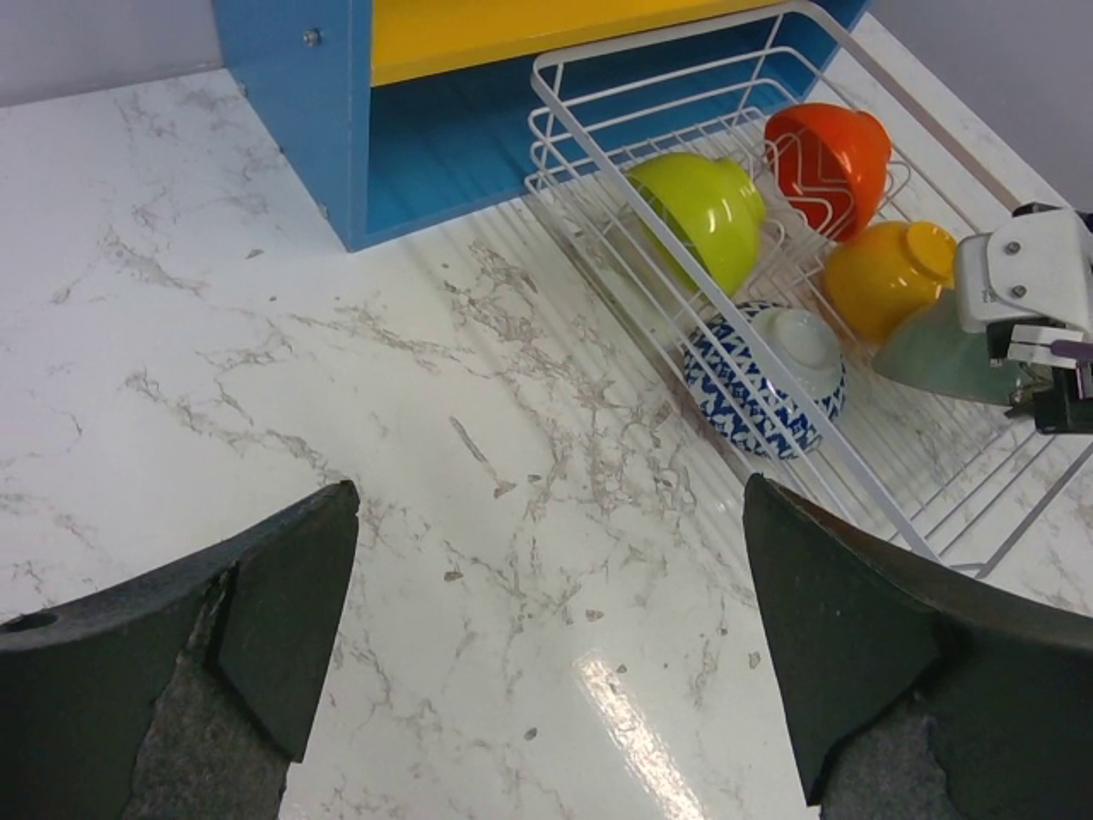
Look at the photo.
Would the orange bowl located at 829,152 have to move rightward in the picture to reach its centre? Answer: No.
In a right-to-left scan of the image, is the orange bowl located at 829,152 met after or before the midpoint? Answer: Before.
